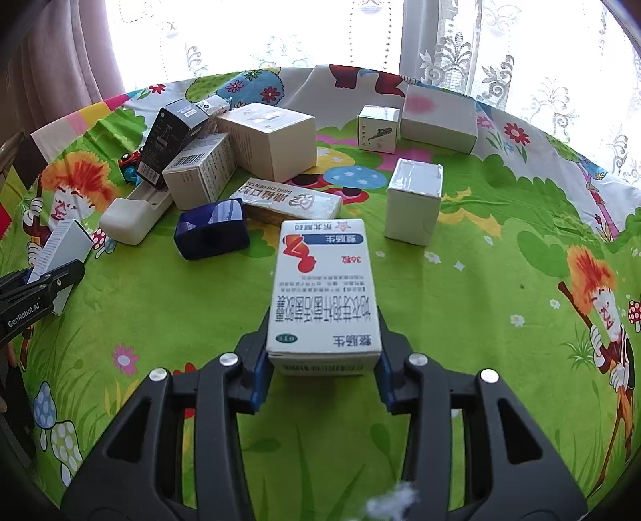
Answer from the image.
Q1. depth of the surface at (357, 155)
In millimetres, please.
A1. 238mm

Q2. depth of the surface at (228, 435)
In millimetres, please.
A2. 45mm

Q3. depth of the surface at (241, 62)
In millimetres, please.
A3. 326mm

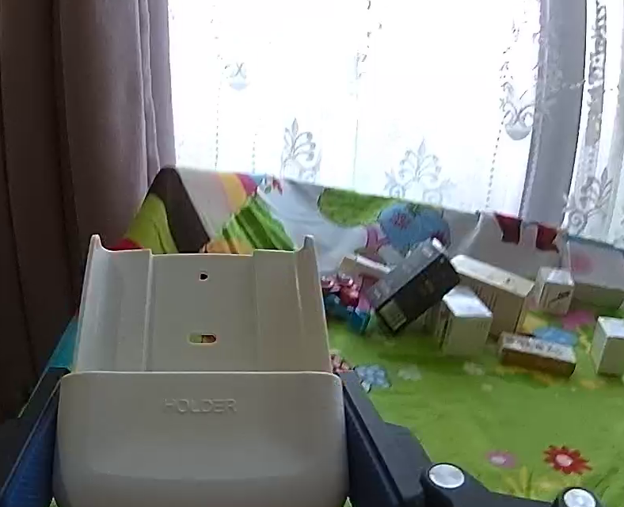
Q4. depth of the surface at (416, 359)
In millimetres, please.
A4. 415mm

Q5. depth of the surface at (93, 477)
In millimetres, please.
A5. 79mm

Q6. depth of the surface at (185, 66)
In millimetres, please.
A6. 664mm

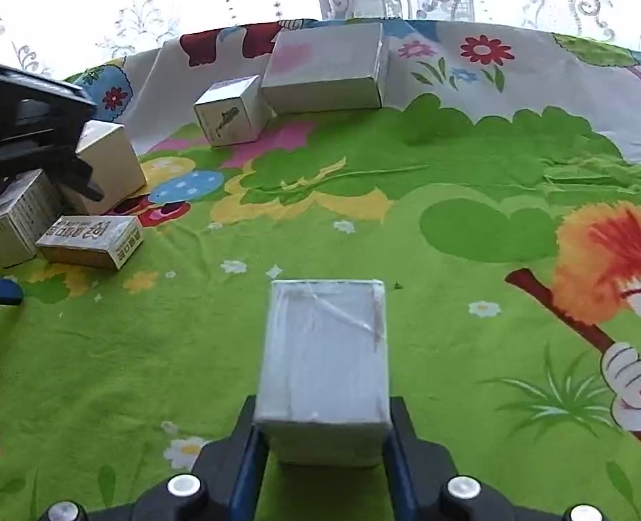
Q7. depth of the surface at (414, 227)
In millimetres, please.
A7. 199mm

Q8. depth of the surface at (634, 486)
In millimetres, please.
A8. 90mm

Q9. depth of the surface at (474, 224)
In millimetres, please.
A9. 195mm

